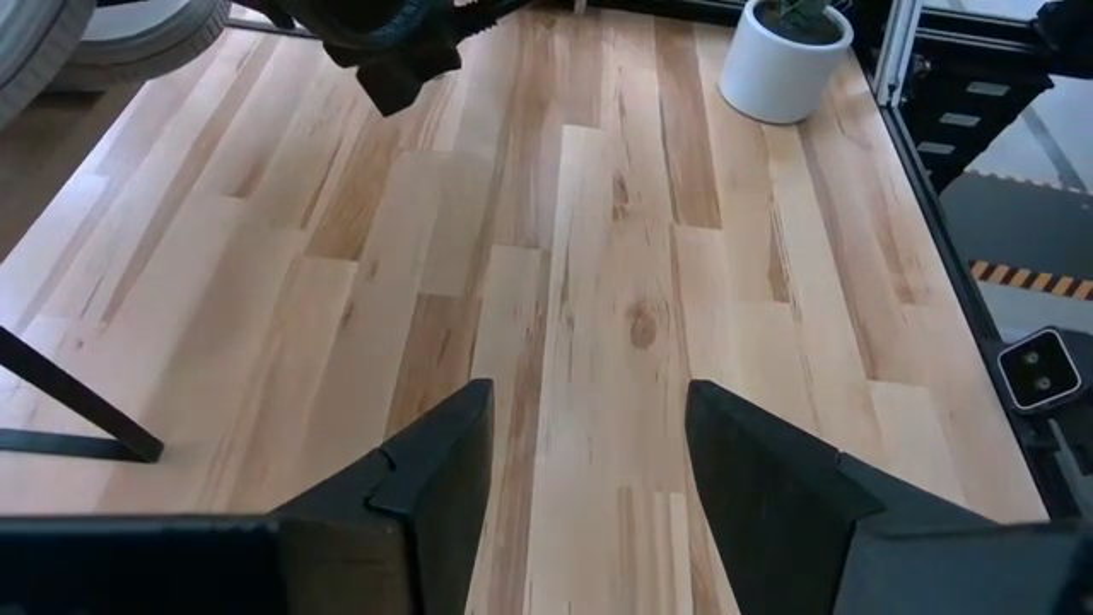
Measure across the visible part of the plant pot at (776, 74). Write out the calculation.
Physical size ≈ 9.1 cm
Edge pixels: (733, 40), (831, 77)
Size in pixels = √((831 - 733)² + (77 - 40)²) = 105 px
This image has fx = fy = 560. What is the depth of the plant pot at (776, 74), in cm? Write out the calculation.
Distance = focal length · physical size / size in pixels = 560 · 9.1 / 105 = 48.5 cm
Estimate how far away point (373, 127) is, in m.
0.46
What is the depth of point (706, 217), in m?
0.44
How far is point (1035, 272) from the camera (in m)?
1.68
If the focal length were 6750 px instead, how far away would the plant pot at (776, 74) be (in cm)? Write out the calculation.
Distance = focal length · physical size / size in pixels = 6750 · 9.1 / 105 = 585.0 cm
